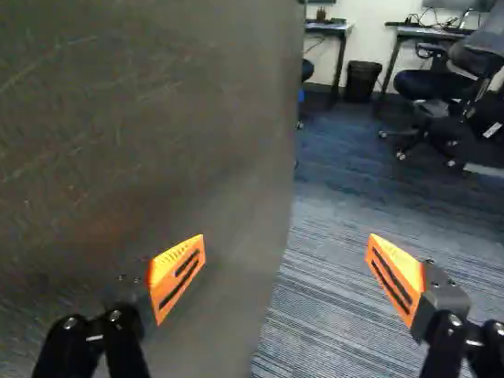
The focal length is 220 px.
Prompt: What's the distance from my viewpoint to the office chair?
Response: Approximately 4.3 ft.

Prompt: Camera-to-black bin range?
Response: Approximately 8.0 ft.

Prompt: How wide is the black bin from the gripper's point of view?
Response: Approximately 1.1 ft.

